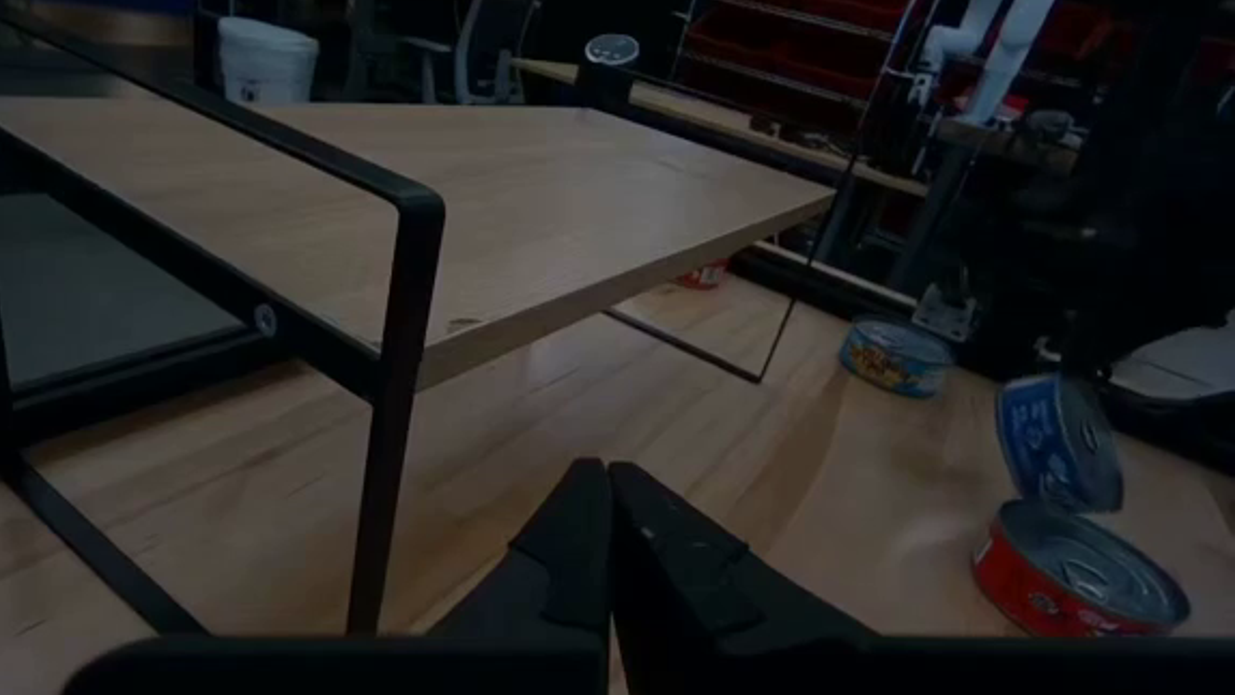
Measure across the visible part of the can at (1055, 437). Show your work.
Physical size ≈ 7.4 cm
Edge pixels: (1041, 376), (1073, 510)
Size in the image = sqrt((1073 - 1041)^2 + (510 - 376)^2) = 138 px
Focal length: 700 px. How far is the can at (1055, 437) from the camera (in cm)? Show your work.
Depth = focal length * physical size / size in the image = 700 * 7.4 / 138 = 37.5 cm
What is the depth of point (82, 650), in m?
0.224
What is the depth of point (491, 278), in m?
0.184
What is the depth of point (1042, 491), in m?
0.375
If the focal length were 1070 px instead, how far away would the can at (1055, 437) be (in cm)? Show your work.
Depth = focal length * physical size / size in the image = 1070 * 7.4 / 138 = 57.4 cm
